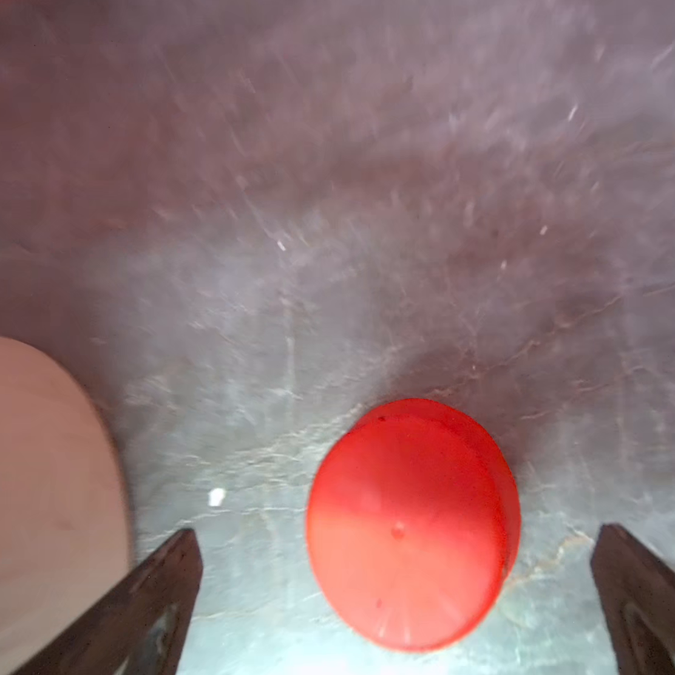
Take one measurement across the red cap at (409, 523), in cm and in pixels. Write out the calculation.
Actual span ≈ 6.3 cm
Edges: (314, 479), (507, 569)
Span in pixels = sqrt((507 - 314)^2 + (569 - 479)^2) = 213 px
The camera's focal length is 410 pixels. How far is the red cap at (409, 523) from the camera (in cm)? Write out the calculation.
Distance = focal length * actual span / span in pixels = 410 * 6.3 / 213 = 12.1 cm
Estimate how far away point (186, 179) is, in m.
0.203
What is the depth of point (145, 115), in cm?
21.6
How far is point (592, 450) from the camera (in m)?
0.141
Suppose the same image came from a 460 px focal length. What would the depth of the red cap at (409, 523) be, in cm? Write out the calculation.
Distance = focal length * actual span / span in pixels = 460 * 6.3 / 213 = 13.6 cm
